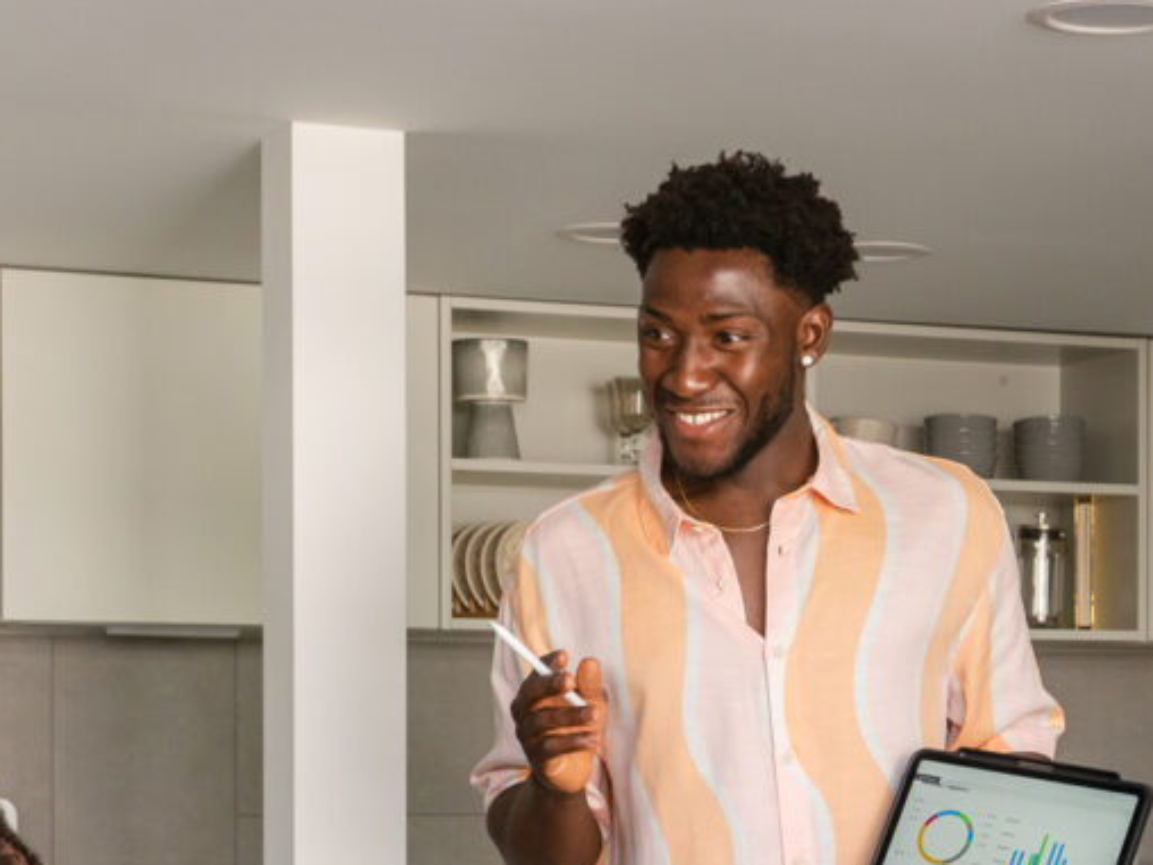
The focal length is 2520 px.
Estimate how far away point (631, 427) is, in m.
5.102
